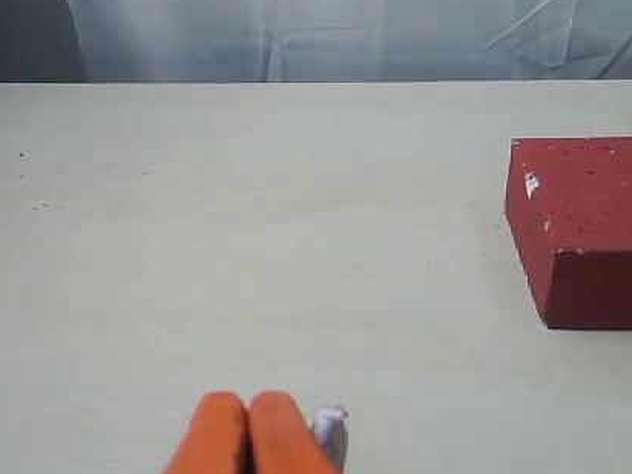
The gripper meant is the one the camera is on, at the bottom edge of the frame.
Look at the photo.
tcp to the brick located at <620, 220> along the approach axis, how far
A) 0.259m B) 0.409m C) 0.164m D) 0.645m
A
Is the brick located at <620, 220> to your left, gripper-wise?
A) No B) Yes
A
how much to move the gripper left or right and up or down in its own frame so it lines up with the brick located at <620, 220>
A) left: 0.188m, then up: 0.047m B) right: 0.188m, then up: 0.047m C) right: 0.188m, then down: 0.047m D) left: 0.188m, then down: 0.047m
C
